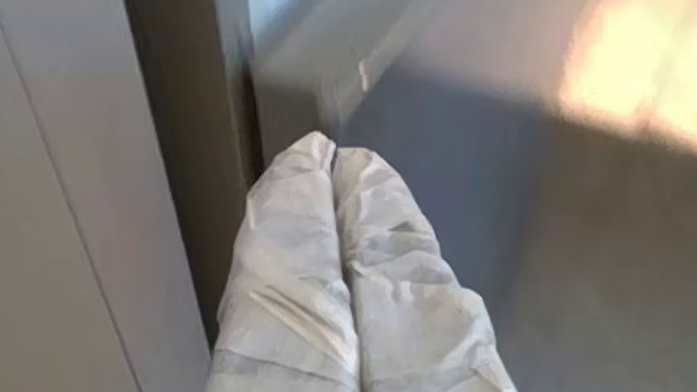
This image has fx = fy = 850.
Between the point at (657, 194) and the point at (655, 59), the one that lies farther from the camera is the point at (655, 59).
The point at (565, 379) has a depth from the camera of 115.9 cm.
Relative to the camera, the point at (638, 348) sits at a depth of 119.0 cm.
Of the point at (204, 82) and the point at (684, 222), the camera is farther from the point at (684, 222).
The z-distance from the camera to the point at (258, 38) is 42.2 cm.
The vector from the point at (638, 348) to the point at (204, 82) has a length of 93.8 cm.
